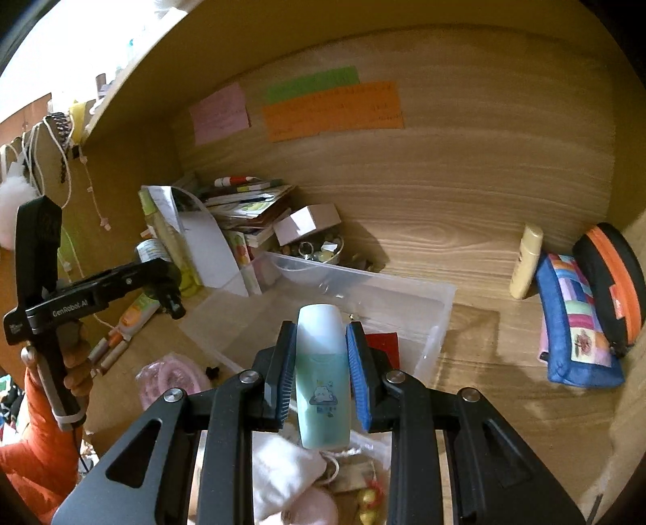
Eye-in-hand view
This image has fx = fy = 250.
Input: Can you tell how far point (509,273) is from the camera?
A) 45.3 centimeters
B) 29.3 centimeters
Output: B
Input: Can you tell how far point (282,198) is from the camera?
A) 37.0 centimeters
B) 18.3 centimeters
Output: A
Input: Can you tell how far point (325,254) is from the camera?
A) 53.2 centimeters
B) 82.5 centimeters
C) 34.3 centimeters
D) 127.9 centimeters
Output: C
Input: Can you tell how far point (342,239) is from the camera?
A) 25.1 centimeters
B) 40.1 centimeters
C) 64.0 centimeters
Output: B
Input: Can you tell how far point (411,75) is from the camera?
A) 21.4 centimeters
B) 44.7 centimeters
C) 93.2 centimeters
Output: A
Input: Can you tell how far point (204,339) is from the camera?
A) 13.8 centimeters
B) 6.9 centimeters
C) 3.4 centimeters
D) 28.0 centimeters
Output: D
